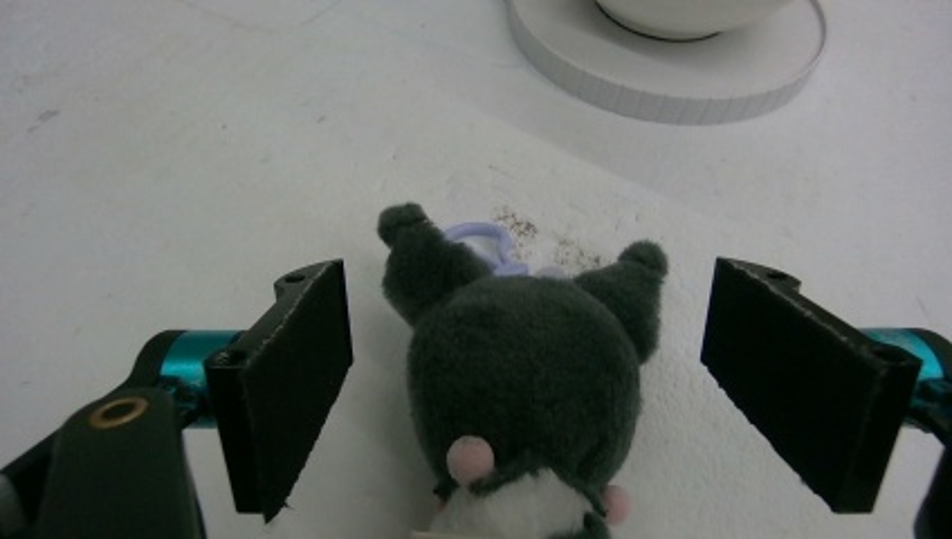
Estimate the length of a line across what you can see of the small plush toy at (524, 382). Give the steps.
True span ≈ 5.7 cm
Endpoints: (407, 367), (639, 397)
Span in the image = √((639 − 407)² + (397 − 367)²) = 234 px
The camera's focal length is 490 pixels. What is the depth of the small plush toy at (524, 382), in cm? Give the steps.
Depth = focal length × true span / span in the image = 490 × 5.7 / 234 = 11.9 cm
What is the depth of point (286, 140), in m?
0.219
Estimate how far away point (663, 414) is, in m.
0.157
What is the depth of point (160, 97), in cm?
23.1
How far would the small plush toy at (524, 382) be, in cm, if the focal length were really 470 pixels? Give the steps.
Depth = focal length × true span / span in the image = 470 × 5.7 / 234 = 11.4 cm
